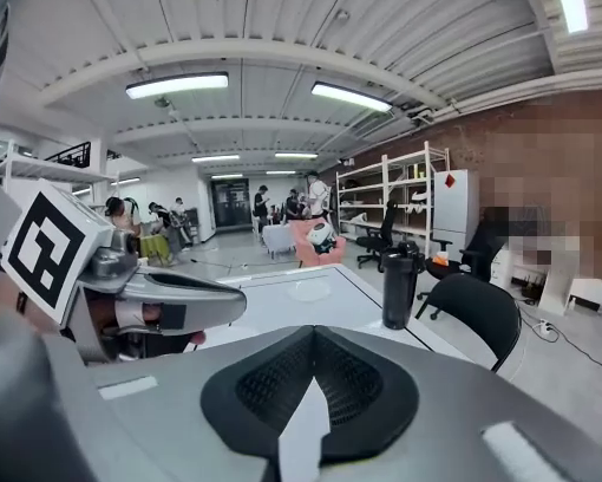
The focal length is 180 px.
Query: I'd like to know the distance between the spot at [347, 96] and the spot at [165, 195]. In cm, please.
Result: 565.1 cm
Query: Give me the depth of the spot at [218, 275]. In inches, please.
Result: 119.1 in
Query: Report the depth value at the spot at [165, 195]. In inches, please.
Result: 189.2 in
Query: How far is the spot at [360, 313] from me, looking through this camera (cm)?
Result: 45.9 cm
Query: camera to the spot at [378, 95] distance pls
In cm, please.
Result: 223.7 cm
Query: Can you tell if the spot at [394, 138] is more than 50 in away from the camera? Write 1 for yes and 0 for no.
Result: 1
